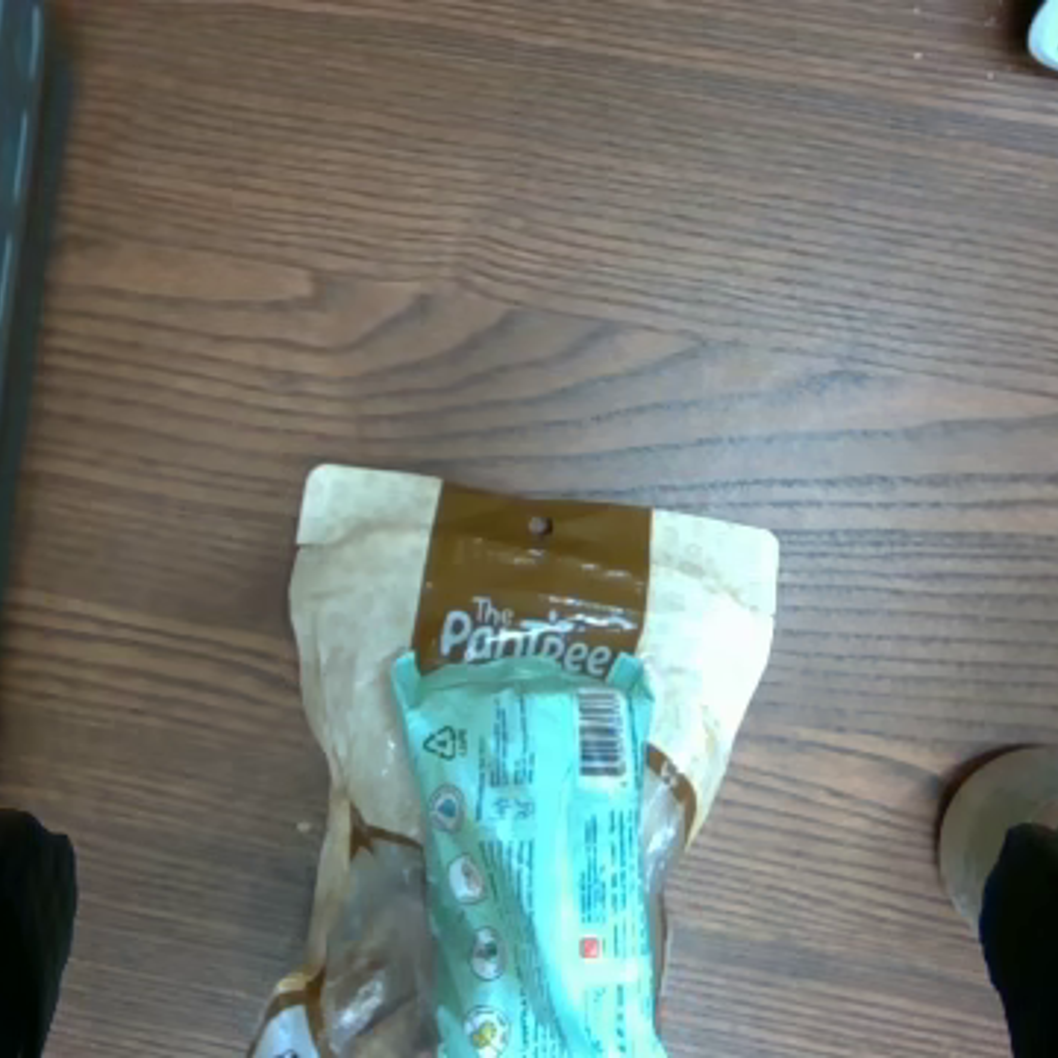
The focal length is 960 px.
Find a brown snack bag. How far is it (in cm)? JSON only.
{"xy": [459, 574], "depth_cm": 29.2}
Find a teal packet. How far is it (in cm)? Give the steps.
Pixel: (524, 730)
Edge pixels: (423, 858), (640, 852)
Span in the image = √((640 - 423)² + (858 - 852)²) = 217 px
Physical span ≈ 6.1 cm
Distance from the camera = focal length · physical span / span in the image = 960 · 6.1 / 217 = 27.0 cm
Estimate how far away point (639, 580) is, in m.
0.297
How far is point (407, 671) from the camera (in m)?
0.276
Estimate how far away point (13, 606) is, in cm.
31.8
